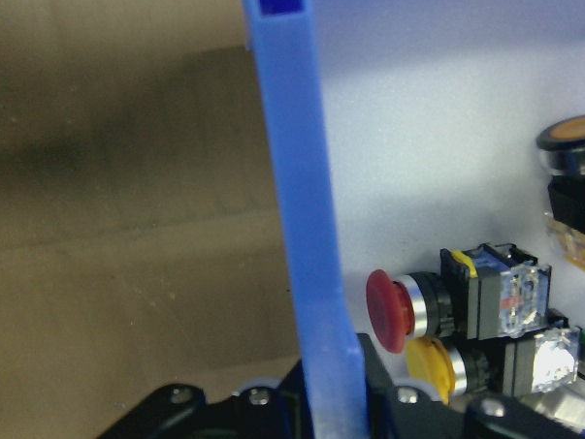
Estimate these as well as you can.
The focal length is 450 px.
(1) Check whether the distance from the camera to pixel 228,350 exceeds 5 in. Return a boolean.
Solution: true
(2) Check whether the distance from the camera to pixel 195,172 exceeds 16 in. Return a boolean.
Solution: false
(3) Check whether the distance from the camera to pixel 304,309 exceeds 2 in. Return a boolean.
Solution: true
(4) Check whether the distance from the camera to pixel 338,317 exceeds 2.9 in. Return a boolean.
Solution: true
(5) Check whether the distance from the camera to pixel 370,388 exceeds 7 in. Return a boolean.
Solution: false
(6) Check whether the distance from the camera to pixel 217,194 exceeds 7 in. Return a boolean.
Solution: true
